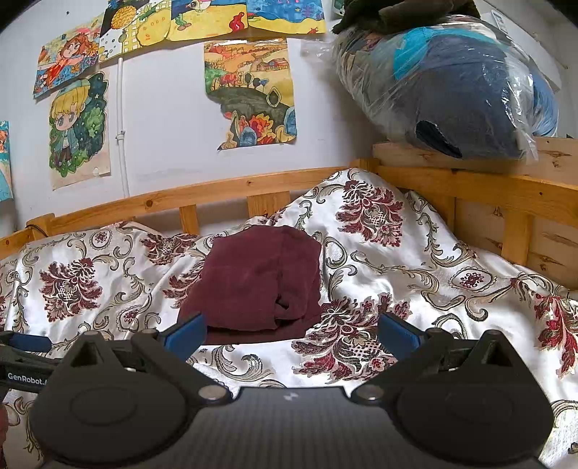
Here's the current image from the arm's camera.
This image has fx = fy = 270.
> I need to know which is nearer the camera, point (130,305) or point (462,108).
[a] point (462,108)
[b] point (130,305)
[a]
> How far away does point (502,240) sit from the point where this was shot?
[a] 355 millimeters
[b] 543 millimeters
[a]
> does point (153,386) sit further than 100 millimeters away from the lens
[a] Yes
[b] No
[b]
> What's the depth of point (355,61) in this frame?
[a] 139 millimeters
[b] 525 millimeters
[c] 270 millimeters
[b]
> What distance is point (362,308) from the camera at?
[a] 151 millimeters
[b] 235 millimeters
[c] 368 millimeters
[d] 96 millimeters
[c]
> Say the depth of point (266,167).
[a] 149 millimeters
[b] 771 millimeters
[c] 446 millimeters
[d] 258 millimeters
[b]
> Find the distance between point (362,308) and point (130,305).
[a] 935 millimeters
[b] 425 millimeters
[b]
